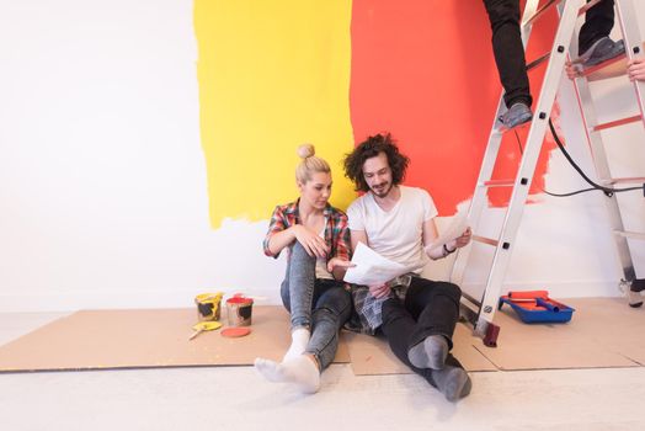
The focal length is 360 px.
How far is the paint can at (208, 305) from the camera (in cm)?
149.6
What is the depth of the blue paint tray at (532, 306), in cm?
147.7
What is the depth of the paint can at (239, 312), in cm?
146.5
